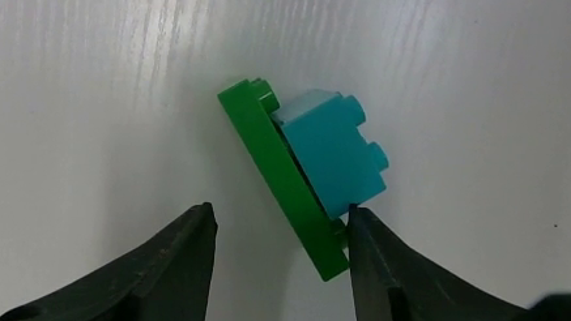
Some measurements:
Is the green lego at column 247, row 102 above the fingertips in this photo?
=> yes
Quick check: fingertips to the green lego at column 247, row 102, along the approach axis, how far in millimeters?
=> 23 millimeters
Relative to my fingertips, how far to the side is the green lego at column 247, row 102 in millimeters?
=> 9 millimeters left
